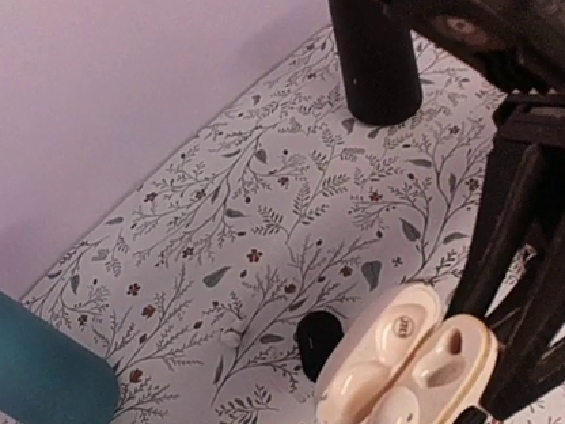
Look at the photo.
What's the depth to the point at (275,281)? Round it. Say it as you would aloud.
Forty-five centimetres.
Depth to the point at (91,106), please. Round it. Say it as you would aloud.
Fifty-three centimetres.
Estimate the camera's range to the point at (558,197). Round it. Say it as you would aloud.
Fourteen centimetres.
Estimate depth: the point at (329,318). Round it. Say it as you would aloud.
Thirty-nine centimetres.
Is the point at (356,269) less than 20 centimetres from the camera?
No.
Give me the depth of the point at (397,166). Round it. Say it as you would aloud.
Fifty-one centimetres.
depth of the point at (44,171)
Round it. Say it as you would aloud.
Fifty-one centimetres.
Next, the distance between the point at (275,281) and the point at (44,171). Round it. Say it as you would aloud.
Thirty-one centimetres.
